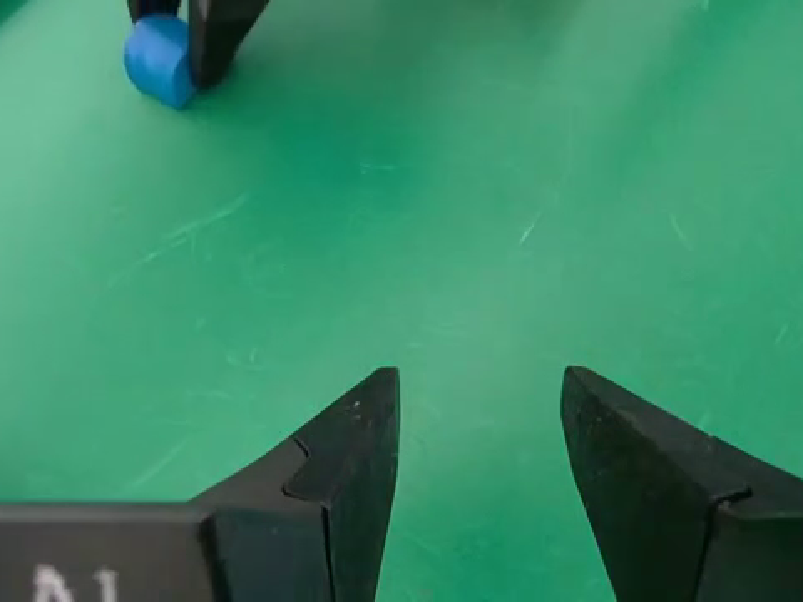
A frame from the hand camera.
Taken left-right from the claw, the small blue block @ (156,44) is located 12.9 centimetres to the left.
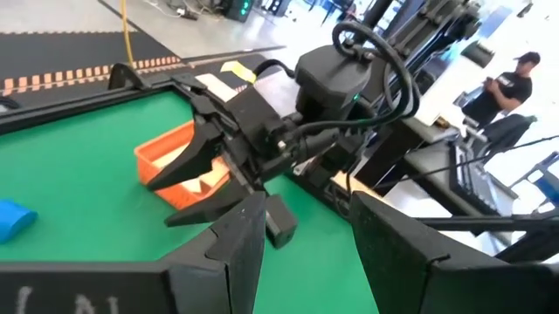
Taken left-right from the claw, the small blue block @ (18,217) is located 26.4 centimetres to the left.
